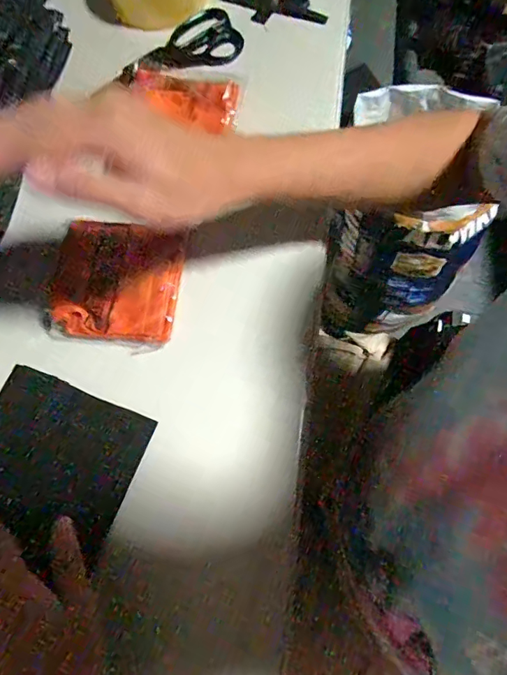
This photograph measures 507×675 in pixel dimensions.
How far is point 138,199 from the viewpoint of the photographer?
0.272m

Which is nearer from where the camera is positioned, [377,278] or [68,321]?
[68,321]

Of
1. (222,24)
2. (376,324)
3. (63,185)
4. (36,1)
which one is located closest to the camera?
(63,185)

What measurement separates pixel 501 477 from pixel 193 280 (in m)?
0.299

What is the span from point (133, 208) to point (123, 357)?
0.594 feet

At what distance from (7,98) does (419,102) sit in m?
0.712

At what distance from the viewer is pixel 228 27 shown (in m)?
0.547

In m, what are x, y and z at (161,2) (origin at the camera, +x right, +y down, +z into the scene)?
(-0.113, -0.413, 0.555)

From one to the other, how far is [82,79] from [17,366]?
40.5 centimetres

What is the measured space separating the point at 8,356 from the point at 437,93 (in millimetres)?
837

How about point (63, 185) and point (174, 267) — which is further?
point (174, 267)

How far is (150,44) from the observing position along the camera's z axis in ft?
1.868

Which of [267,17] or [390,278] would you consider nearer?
[267,17]

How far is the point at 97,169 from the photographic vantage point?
0.262m

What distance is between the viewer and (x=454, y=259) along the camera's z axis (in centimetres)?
81.5

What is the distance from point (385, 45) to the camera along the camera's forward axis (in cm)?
83.6

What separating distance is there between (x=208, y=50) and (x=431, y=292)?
0.634 m

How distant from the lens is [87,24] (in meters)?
0.567

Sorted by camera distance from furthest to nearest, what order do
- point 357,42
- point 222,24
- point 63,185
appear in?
point 357,42
point 222,24
point 63,185

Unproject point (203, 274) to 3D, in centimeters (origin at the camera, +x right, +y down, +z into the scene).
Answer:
(-4.8, -6.1, 43.7)

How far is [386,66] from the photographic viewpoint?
85.8 cm

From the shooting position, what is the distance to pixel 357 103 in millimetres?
826

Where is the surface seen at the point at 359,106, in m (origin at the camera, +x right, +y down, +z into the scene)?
(0.194, -0.426, 0.828)
